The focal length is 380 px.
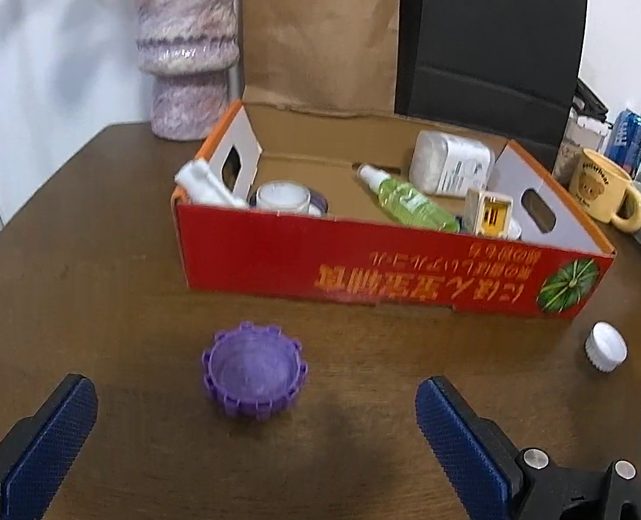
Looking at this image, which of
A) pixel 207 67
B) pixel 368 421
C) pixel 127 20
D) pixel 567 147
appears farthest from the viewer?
pixel 567 147

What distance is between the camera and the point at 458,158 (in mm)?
362

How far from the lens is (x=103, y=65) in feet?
1.492

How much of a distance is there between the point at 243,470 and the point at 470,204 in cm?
26.4

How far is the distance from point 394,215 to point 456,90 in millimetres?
218

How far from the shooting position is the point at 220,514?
0.138 metres

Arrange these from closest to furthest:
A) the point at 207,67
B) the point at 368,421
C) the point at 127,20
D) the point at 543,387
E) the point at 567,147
the point at 368,421 < the point at 543,387 < the point at 207,67 < the point at 127,20 < the point at 567,147

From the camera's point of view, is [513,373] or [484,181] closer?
[513,373]

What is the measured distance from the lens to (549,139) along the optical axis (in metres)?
0.455

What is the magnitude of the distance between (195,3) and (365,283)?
1.141 ft

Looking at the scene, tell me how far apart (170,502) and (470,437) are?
0.447ft

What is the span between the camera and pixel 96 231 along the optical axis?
281mm

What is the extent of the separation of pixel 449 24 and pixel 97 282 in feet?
1.502

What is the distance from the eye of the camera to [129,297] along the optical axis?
23.1 centimetres

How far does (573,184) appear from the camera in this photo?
474 mm

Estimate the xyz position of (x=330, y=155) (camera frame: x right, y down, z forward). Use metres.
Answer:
(0.013, -0.118, 0.417)

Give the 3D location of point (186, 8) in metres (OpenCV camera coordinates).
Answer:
(-0.133, -0.278, 0.329)

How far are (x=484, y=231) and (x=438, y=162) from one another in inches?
4.17

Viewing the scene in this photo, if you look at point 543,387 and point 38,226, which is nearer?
point 543,387

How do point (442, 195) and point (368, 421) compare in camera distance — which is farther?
point (442, 195)

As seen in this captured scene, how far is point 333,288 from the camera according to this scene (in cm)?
24.4

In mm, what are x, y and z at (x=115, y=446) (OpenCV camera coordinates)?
(-98, 94, 152)

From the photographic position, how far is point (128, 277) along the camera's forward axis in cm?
24.7
